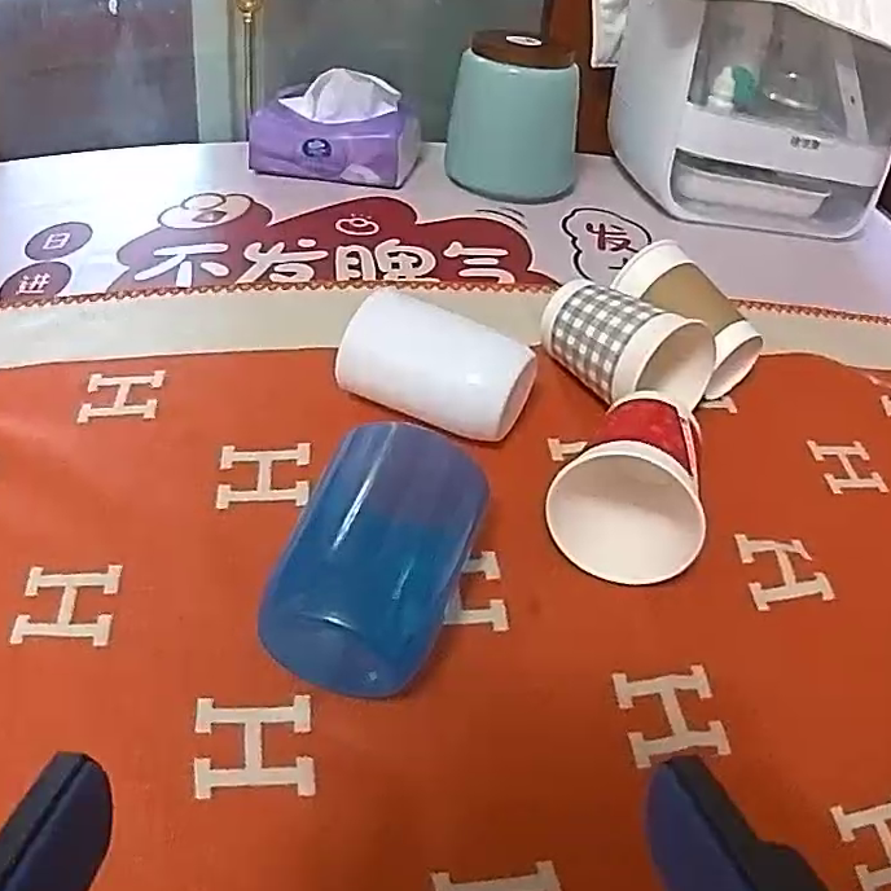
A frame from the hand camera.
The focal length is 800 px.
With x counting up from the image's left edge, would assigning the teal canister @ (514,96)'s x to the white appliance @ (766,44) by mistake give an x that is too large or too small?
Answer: too small
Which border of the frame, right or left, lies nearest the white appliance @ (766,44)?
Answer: right
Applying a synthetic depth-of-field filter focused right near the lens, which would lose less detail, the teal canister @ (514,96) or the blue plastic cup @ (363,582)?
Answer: the blue plastic cup
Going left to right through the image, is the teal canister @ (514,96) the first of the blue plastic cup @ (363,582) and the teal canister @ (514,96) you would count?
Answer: no
